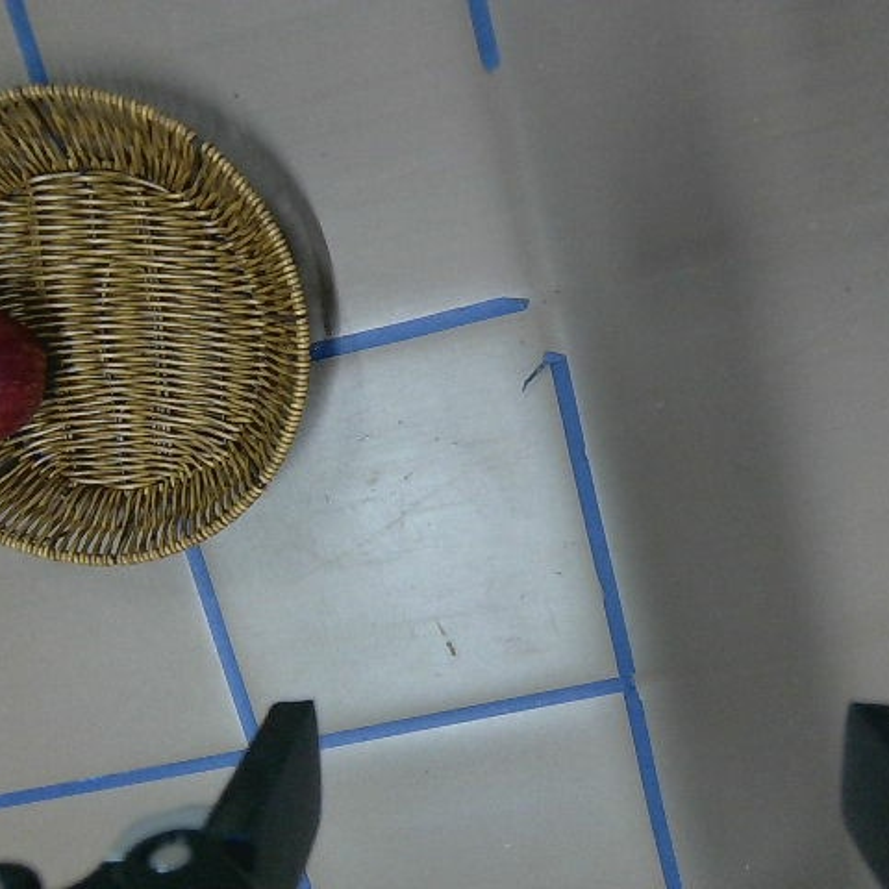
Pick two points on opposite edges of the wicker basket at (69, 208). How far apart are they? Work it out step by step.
Actual size ≈ 24.5 cm
Edges: (101, 93), (101, 563)
Size in the image = 563 − 93 = 470 px
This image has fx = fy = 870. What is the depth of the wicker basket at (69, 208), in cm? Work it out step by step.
Depth = focal length × actual size / size in the image = 870 × 24.5 / 470 = 45.4 cm
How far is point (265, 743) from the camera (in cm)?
12.4
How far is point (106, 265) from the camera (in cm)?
46.8
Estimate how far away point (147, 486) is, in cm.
49.4
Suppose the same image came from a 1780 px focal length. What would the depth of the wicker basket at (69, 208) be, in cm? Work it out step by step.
Depth = focal length × actual size / size in the image = 1780 × 24.5 / 470 = 92.8 cm
